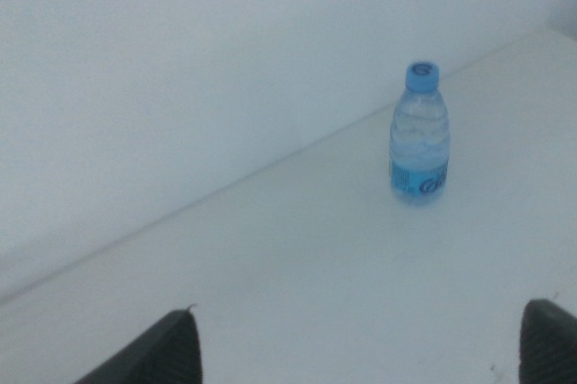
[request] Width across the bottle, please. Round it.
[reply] approx. 0.06 m
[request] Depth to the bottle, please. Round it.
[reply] approx. 0.53 m
